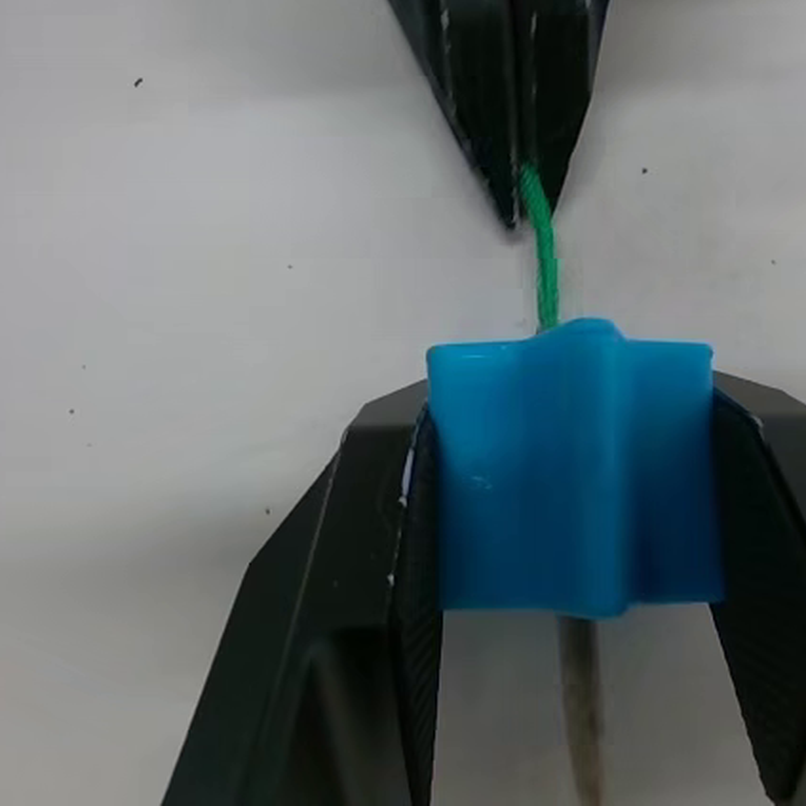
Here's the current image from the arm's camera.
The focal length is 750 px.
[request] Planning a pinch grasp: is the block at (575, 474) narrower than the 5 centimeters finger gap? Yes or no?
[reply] Yes
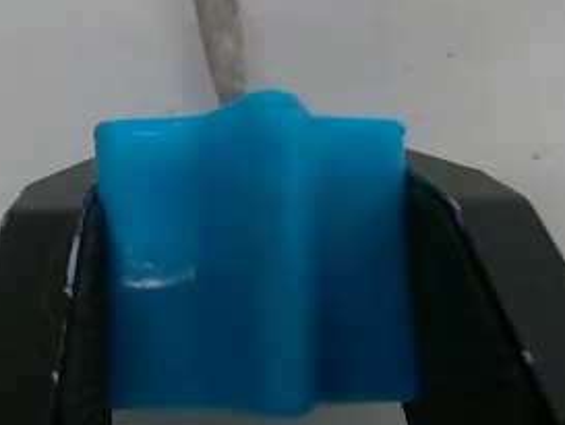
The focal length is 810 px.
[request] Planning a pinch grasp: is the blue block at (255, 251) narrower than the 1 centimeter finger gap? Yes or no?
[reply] No
